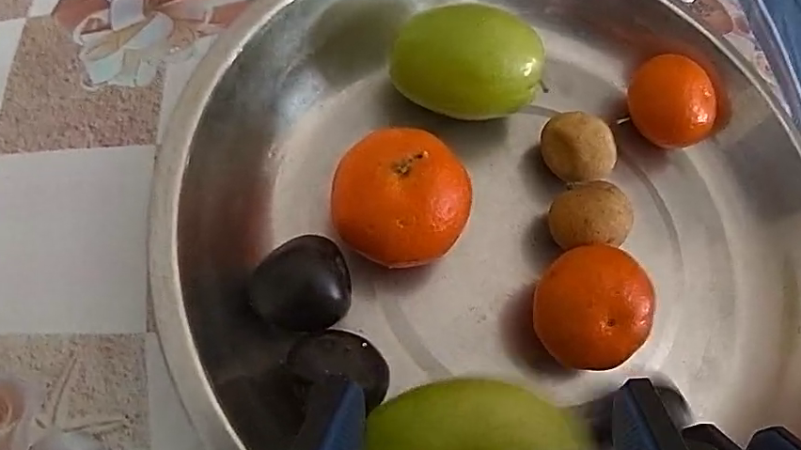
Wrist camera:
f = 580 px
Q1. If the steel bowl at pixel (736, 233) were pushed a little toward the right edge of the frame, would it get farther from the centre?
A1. yes

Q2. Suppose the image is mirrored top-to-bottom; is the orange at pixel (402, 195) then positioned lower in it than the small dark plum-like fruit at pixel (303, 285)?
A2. yes

